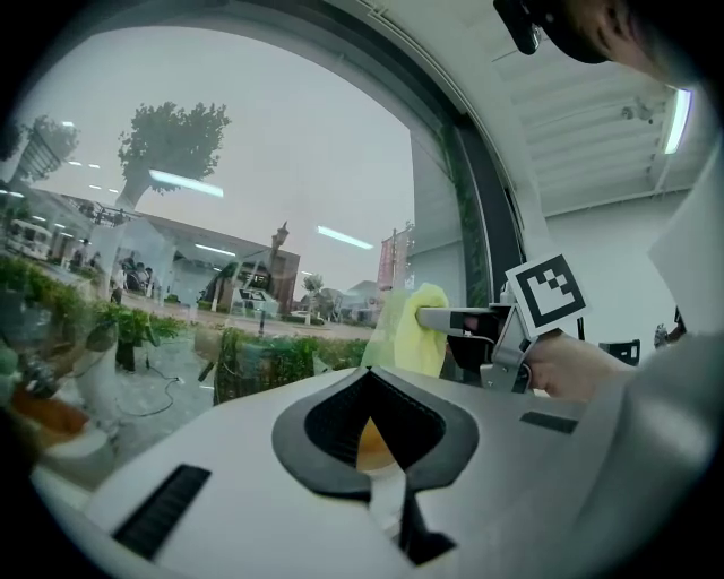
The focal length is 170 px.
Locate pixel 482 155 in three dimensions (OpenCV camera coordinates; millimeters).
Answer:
(667, -736, 705)

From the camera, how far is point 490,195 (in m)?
0.659

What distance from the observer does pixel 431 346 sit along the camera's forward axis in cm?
23.2

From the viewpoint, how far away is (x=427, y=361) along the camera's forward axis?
0.228m

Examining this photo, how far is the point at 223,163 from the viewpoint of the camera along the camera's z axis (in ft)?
0.971

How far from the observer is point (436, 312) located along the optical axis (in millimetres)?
200

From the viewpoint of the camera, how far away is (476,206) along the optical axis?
0.692m

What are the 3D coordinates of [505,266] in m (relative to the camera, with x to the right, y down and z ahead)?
(0.577, -0.079, 0.580)

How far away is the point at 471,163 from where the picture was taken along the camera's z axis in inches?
29.08

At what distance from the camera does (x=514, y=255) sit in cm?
56.1

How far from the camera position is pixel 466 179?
74.3cm

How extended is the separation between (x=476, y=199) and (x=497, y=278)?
40.8 centimetres

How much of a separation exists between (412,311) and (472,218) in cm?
74.5

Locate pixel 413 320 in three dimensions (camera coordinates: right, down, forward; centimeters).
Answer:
(6.8, 4.8, 22.8)

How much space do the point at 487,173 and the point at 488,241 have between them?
406 millimetres

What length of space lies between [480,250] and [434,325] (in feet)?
2.156
